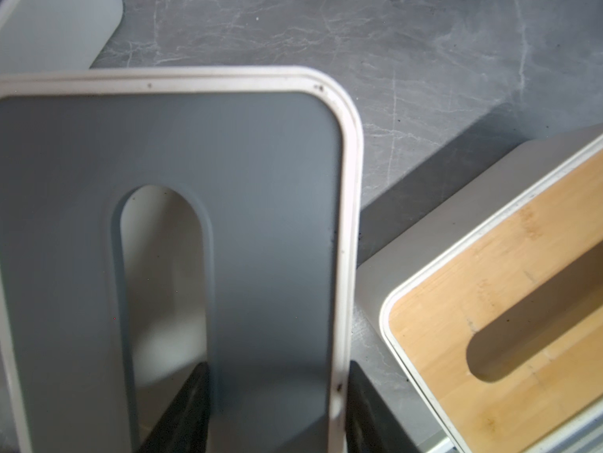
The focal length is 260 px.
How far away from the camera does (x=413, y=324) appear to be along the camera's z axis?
0.152 metres

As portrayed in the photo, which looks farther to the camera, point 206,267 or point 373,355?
point 373,355

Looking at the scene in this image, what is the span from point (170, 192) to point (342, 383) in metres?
0.075

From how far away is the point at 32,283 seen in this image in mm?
78

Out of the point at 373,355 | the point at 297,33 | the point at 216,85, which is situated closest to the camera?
the point at 216,85

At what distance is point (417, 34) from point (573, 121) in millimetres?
131

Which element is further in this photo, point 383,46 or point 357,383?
point 383,46

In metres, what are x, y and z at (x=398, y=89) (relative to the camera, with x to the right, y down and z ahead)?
(0.070, -0.093, 0.199)

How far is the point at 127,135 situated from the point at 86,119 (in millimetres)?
13

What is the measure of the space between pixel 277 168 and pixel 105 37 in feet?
0.624

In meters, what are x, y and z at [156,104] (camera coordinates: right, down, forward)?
(-0.041, -0.032, 0.072)

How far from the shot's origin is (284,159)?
2.93 inches

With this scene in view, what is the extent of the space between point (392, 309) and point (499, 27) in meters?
0.205

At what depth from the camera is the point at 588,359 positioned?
161 mm

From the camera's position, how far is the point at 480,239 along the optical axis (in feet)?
0.496

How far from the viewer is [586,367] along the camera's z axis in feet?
0.530

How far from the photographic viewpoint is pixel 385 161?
202 mm

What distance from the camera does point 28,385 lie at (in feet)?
0.273

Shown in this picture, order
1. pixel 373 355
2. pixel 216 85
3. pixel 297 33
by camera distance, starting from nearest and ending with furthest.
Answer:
pixel 216 85
pixel 297 33
pixel 373 355

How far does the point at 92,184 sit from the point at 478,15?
261 mm

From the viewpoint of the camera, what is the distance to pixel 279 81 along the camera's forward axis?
0.234ft

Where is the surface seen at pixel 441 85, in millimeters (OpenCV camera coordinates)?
(100, -96, 202)

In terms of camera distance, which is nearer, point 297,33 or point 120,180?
point 120,180
